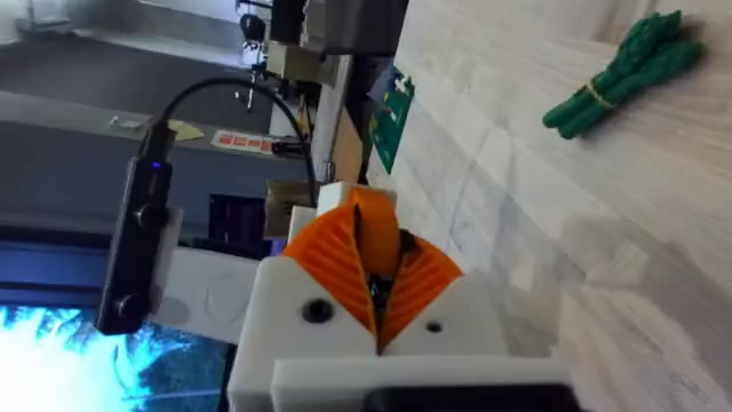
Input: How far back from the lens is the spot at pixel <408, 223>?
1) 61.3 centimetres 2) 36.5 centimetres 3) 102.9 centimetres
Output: 1) 61.3 centimetres
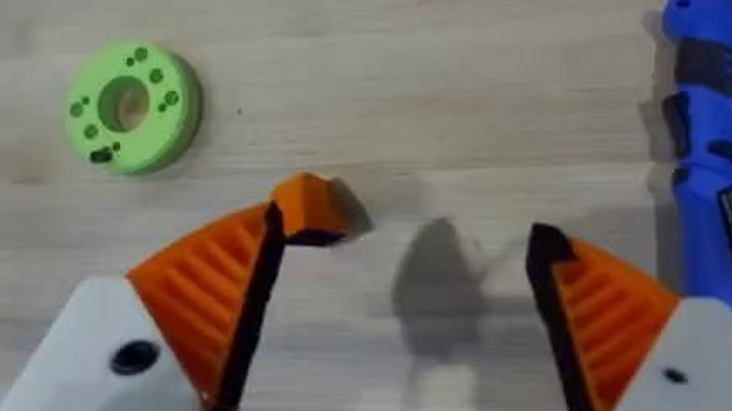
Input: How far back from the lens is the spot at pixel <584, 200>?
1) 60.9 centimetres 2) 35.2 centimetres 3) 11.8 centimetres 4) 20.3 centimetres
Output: 2) 35.2 centimetres
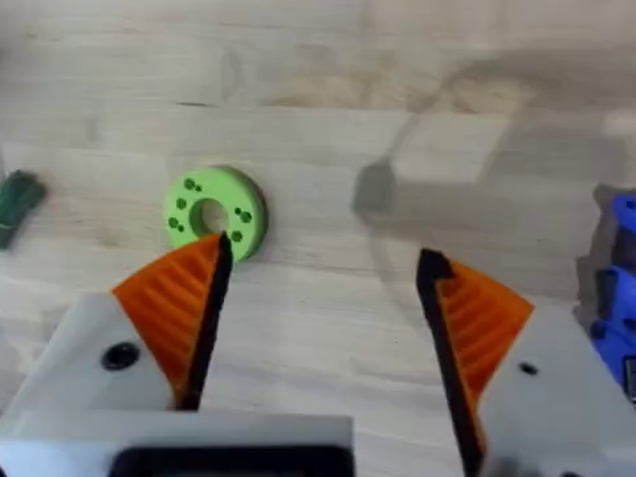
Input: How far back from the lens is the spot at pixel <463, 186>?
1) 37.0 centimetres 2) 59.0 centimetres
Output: 1) 37.0 centimetres
